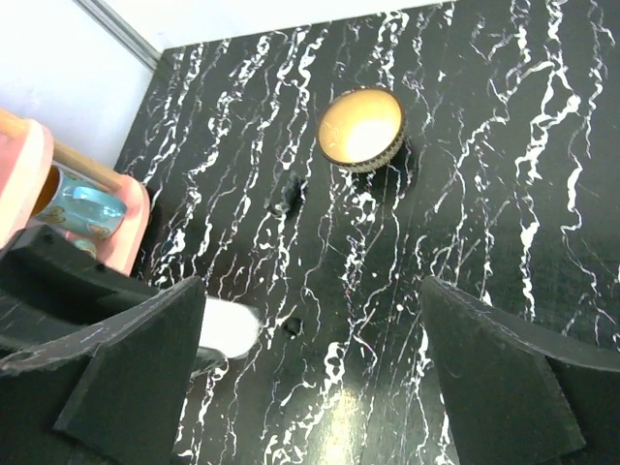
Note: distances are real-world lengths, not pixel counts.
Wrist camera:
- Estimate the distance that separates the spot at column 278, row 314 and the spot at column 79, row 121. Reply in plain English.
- Estimated: 22.2 inches.
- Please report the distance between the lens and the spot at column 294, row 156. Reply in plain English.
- It's about 22.1 inches away.
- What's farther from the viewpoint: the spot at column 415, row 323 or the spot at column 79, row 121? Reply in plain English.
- My answer is the spot at column 79, row 121.
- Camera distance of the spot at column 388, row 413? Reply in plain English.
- 15.5 inches from the camera.
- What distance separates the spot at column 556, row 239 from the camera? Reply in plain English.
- About 15.0 inches.
